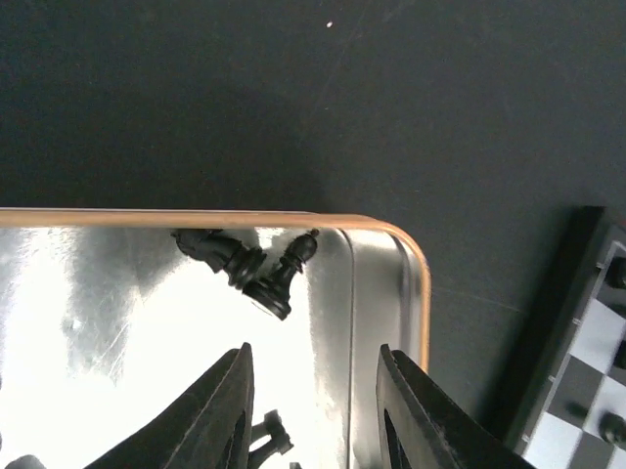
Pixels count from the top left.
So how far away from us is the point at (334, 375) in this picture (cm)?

Approximately 16.2 cm

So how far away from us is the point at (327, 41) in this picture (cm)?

Approximately 15.4 cm

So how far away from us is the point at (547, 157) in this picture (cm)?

Approximately 19.7 cm

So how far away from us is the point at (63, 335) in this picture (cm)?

Approximately 12.8 cm

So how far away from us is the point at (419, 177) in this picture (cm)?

Approximately 17.3 cm

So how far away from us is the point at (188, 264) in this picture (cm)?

Approximately 14.0 cm

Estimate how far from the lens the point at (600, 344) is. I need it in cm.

Approximately 19.8 cm

